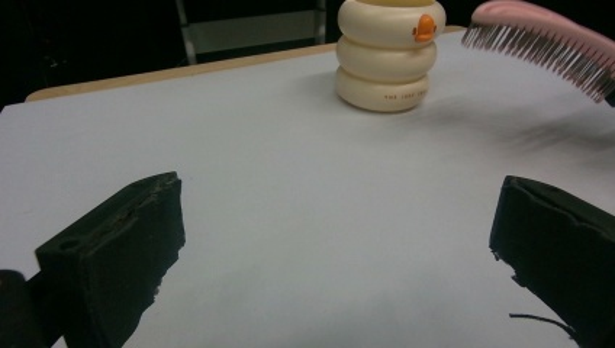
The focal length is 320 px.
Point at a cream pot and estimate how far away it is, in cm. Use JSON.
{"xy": [385, 54], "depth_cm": 29.1}
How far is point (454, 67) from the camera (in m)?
0.437
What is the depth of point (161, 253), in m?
0.078
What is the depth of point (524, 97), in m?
0.363
